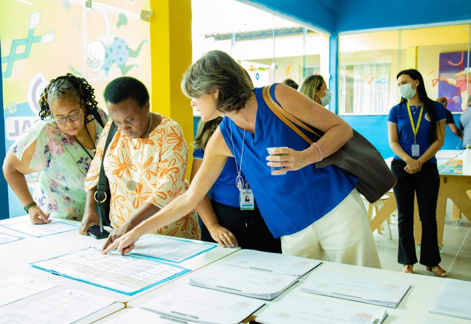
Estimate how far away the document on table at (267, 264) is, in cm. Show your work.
Edge pixels: (225, 263), (321, 261)
Real size ≈ 35.5 cm
Apparent size = sqrt((321 - 225)^2 + (263 - 261)^2) = 96 px
Focal length ≈ 420 px
Depth = focal length * real size / apparent size = 420 * 35.5 / 96 = 155.3 cm
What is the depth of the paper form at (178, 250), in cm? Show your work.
Edge pixels: (129, 253), (216, 246)
Real size ≈ 37.4 cm
Apparent size = sqrt((216 - 129)^2 + (253 - 246)^2) = 87 px
Depth = focal length * real size / apparent size = 420 * 37.4 / 87 = 180.6 cm
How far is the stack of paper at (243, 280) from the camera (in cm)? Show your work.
Edge pixels: (195, 274), (287, 289)
Real size ≈ 30.0 cm
Apparent size = sqrt((287 - 195)^2 + (289 - 274)^2) = 93 px
Depth = focal length * real size / apparent size = 420 * 30.0 / 93 = 135.5 cm
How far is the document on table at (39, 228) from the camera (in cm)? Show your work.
Edge pixels: (6, 227), (76, 226)
Real size ≈ 36.3 cm
Apparent size = sqrt((76 - 6)^2 + (227 - 226)^2) = 70 px
Depth = focal length * real size / apparent size = 420 * 36.3 / 70 = 217.8 cm
